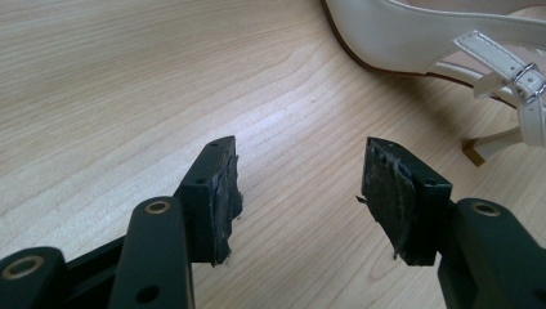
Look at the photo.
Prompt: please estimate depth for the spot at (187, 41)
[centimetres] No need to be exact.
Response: Approx. 16 centimetres

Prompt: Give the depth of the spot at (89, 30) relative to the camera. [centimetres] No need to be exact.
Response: Approx. 14 centimetres

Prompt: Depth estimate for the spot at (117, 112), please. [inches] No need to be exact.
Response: Approx. 5 inches

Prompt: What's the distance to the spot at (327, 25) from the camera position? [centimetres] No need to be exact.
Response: Approx. 20 centimetres

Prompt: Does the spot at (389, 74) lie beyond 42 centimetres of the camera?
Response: No

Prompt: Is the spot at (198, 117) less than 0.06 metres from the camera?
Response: No

